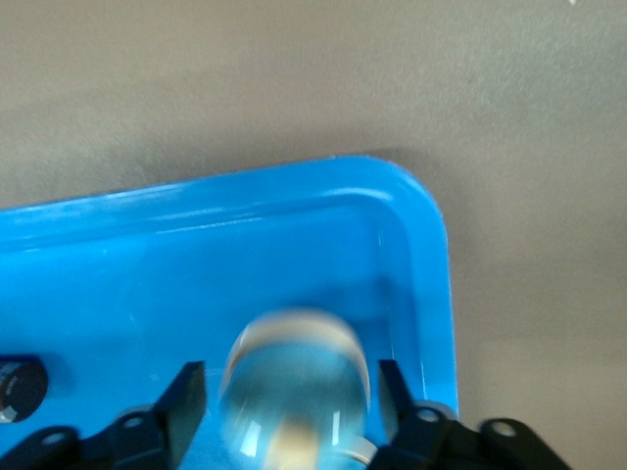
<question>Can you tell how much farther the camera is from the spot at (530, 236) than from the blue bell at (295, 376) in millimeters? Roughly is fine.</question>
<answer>30</answer>
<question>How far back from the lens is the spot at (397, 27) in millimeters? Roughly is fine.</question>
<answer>156</answer>
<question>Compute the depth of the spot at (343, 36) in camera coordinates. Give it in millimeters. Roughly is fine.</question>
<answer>158</answer>
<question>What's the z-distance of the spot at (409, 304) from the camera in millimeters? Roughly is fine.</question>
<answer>161</answer>
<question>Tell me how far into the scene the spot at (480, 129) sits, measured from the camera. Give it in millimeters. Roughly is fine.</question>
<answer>163</answer>
